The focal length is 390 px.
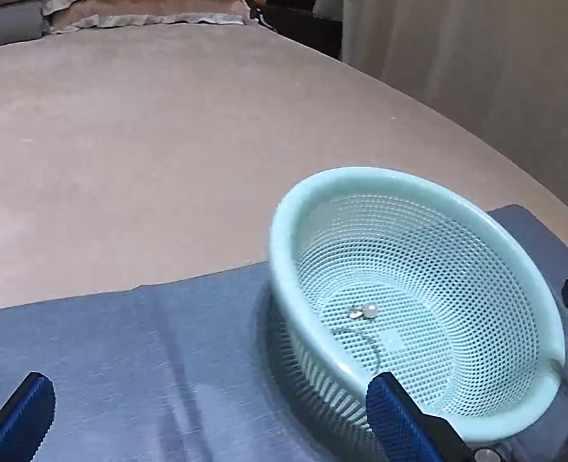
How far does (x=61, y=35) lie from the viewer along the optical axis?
35.07 inches

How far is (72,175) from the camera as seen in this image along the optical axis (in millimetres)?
335

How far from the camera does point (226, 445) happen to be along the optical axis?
7.17 inches

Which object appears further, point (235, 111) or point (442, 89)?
point (442, 89)

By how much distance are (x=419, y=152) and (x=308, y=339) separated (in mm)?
472

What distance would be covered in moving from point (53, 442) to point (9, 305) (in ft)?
0.34

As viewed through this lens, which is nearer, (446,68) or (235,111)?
(235,111)

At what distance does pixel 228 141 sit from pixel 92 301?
0.27m

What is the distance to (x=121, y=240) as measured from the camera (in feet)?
0.92

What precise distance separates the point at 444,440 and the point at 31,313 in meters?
0.24

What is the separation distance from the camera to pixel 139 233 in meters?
0.29

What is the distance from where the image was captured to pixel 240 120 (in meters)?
0.50

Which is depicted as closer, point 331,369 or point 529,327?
point 331,369

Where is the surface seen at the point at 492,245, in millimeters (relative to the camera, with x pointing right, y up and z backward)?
(167, -7, -277)

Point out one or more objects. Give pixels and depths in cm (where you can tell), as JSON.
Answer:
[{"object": "mint-green perforated basket", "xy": [550, 361]}, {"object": "pearl earring", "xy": [367, 311], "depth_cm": 28.0}, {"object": "thin silver hoop", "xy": [367, 346]}, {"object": "blue cloth", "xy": [147, 361], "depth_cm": 20.7}]

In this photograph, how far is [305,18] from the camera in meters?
1.54

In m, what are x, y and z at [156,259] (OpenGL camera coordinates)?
(-0.094, -0.021, -0.274)

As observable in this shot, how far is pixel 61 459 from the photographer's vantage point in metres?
0.15
